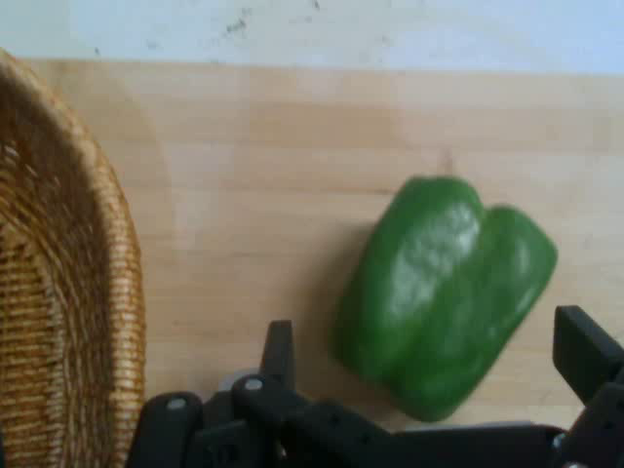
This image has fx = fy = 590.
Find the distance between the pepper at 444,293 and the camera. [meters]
0.210 meters
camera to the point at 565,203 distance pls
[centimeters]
28.9 centimeters
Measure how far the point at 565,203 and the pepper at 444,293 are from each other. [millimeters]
116 millimeters
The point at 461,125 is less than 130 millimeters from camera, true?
No
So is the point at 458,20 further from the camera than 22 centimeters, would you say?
Yes
